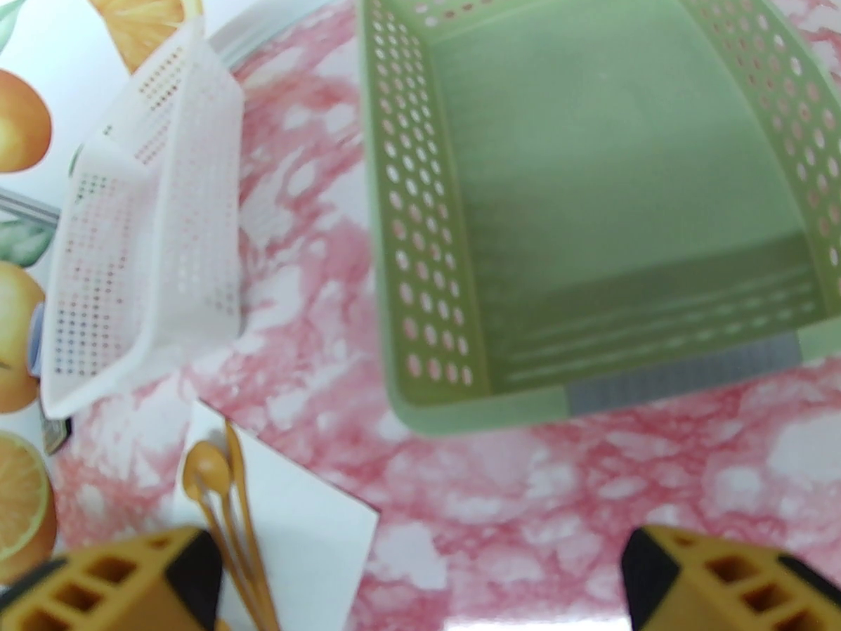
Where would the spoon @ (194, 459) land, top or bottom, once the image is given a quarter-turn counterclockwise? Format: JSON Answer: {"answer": "bottom"}
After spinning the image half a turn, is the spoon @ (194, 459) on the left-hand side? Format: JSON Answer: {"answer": "no"}
